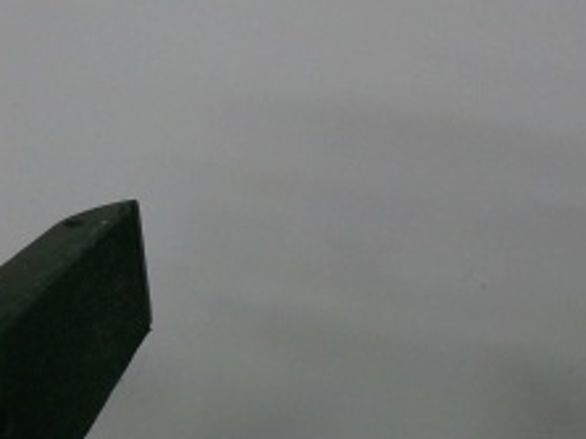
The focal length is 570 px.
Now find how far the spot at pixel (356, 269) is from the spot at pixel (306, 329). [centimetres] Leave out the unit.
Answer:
1.8
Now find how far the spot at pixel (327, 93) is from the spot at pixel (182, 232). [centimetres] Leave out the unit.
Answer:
5.8
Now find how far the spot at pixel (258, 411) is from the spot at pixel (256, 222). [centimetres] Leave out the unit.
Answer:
4.4
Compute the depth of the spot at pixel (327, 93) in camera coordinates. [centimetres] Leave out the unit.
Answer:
16.3
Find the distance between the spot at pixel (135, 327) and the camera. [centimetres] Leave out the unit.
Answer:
8.2
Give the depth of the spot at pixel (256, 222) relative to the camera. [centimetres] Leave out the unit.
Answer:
14.0
